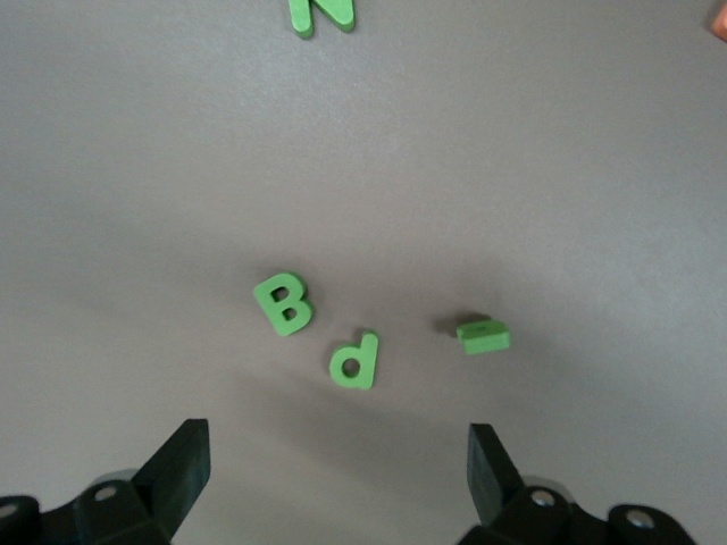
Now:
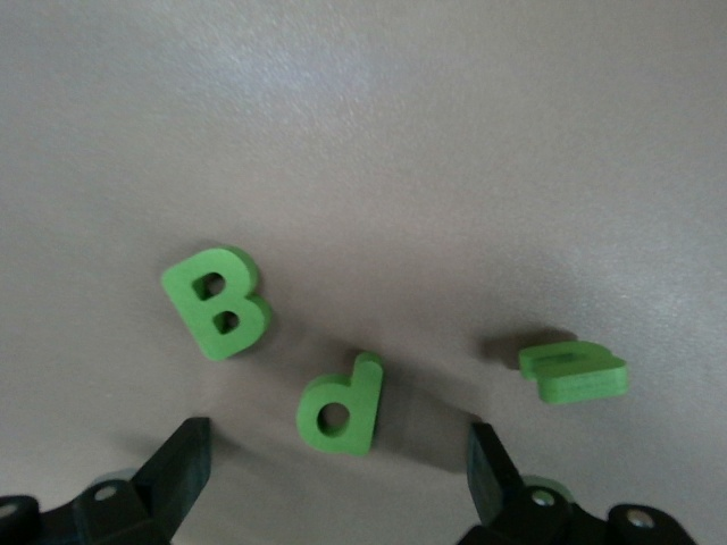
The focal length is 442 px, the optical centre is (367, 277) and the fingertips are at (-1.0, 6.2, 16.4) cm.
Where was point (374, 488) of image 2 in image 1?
[375, 409]
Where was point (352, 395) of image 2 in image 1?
[361, 354]
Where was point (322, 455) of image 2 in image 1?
[344, 389]
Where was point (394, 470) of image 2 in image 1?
[386, 398]
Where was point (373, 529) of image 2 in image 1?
[375, 434]
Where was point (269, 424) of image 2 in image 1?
[313, 371]
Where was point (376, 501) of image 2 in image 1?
[376, 416]
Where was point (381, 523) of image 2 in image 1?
[379, 430]
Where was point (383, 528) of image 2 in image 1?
[380, 433]
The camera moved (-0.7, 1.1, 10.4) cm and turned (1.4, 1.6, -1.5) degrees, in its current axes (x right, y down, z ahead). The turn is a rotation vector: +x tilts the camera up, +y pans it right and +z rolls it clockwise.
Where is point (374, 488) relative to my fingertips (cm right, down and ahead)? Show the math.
In image 1: (375, 409)
Lens distortion: small
Without the rotation = (375, 409) rotated by (-1.4, -1.6, 1.5) degrees = (359, 421)
Parallax in y = 421 − 488 = -67 px
Pixels from centre = 421 − 277 = 144 px
Depth = (focal length × move down − pixels from centre × move ahead) / parallax = (442 × 1.1 − 144 × 10.4) / (-67) = (486.2 − 1497.6) / (-67) = -1011.4 / (-67) = 15.1 cm
Right of the camera = (x − centre x) × depth / focal length = (374 − 367) × 15.1 / 442 = 0.2 cm
Down from the camera = (y − centre y) × depth / focal length = (488 − 277) × 15.1 / 442 = 7.2 cm
Offset = (right, down, depth) − fingertips = (0.2, 7.2, 15.1) − (-1.0, 6.2, 16.4) = (1.2, 1.0, -1.3) cm
Between the fingers? yes
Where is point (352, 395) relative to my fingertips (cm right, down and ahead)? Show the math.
In image 1: (361, 354)
Lens distortion: small
Without the rotation = (361, 354) rotated by (-1.4, -1.6, 1.5) degrees = (346, 365)
Parallax in y = 365 − 395 = -30 px
Pixels from centre = 365 − 277 = 88 px
Depth = (focal length × move down − pixels from centre × move ahead) / parallax = (442 × 1.1 − 88 × 10.4) / (-30) = (486.2 − 915.2) / (-30) = -429 / (-30) = 14.3 cm
Right of the camera = (x − centre x) × depth / focal length = (352 − 367) × 14.3 / 442 = -0.5 cm
Down from the camera = (y − centre y) × depth / focal length = (395 − 277) × 14.3 / 442 = 3.8 cm
Offset = (right, down, depth) − fingertips = (-0.5, 3.8, 14.3) − (-1.0, 6.2, 16.4) = (0.5, -2.4, -2.1) cm
Between the fingers? no
